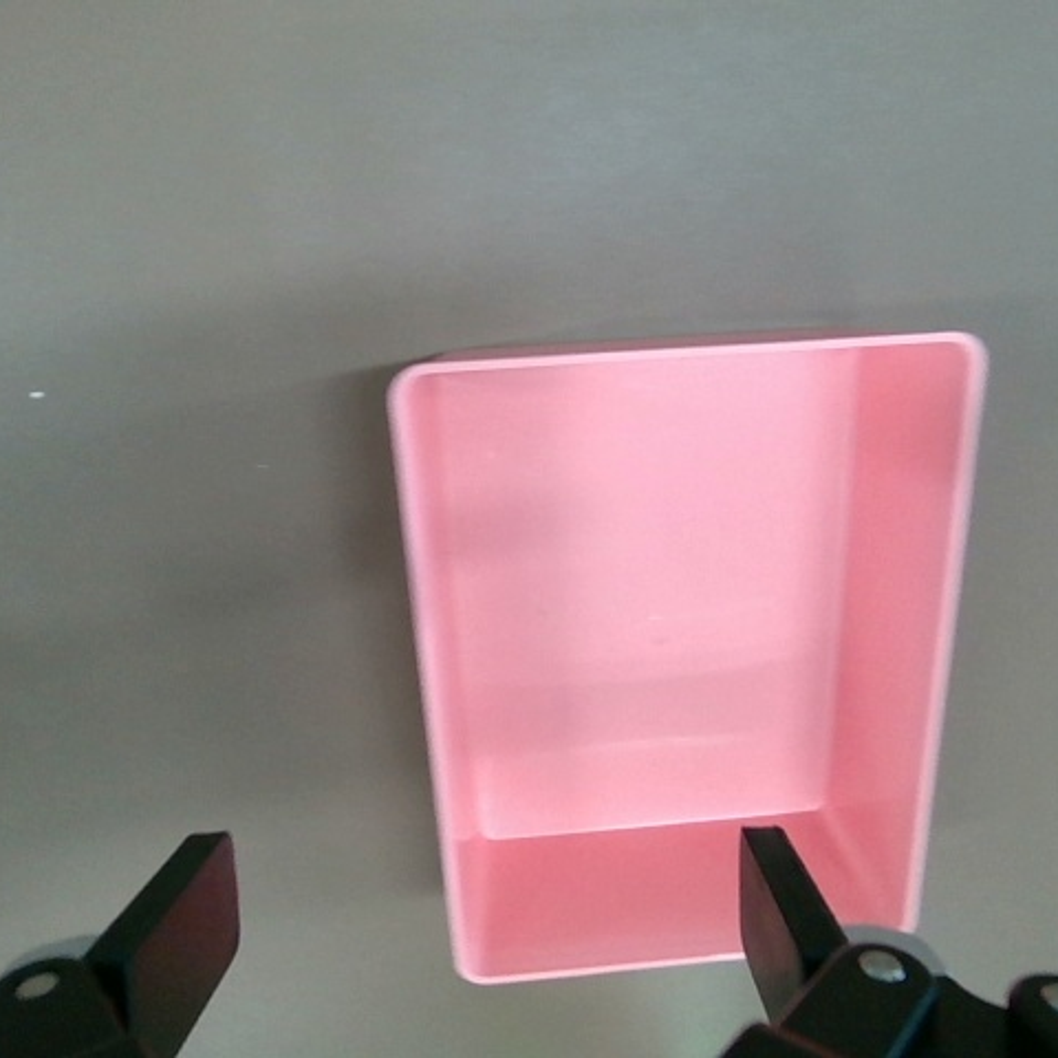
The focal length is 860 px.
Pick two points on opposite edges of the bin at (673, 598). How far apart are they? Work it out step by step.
Real span ≈ 24.5 cm
Edge pixels: (420, 675), (950, 643)
Apparent span = √((950 - 420)² + (675 - 643)²) = 531 px
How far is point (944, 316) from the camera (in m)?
0.437
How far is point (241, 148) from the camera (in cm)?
39.0
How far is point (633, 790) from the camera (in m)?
0.525
